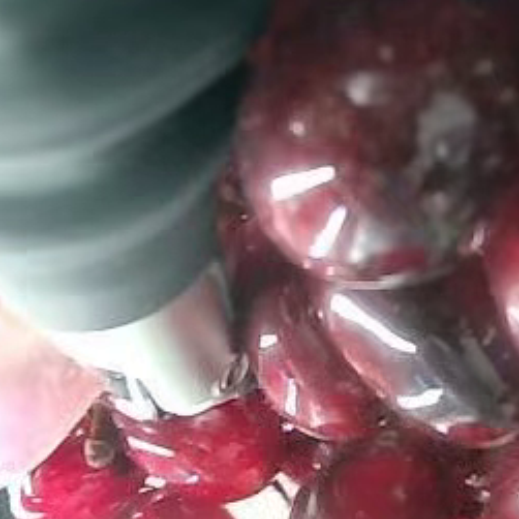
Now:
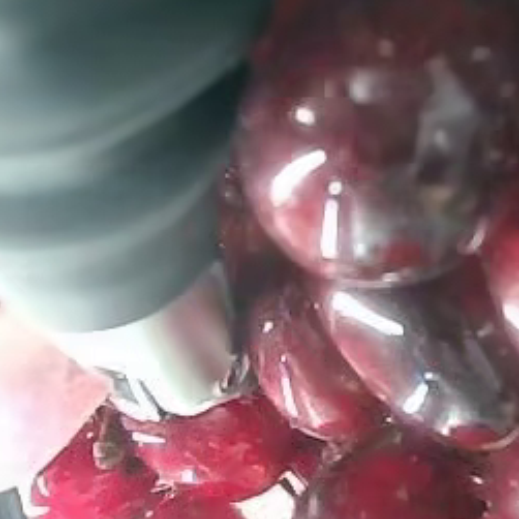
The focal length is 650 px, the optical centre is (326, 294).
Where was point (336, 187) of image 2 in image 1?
moved
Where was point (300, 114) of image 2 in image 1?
moved
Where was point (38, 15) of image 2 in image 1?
on the gripper
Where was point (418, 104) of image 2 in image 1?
moved
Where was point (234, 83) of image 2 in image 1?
on the gripper
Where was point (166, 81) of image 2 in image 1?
on the gripper
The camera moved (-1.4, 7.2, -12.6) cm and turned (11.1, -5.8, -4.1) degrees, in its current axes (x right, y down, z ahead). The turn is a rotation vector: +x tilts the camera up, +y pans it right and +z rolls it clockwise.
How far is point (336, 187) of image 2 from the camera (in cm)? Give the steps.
Match in image 1: it moved, so can't triangulate
Depth ≈ 6.2 cm
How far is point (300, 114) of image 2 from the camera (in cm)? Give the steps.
Match in image 1: it moved, so can't triangulate
Depth ≈ 6.2 cm
